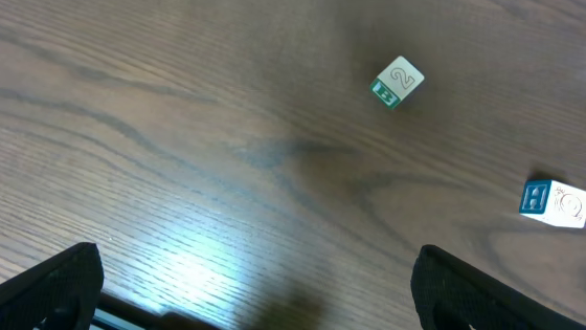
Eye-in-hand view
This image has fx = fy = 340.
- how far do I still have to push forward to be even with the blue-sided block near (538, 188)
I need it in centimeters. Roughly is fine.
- About 17 cm.
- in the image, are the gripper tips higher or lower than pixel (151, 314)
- Higher.
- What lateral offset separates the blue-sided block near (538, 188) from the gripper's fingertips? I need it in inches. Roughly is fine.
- 10 in right.
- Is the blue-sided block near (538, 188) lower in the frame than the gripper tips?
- No.
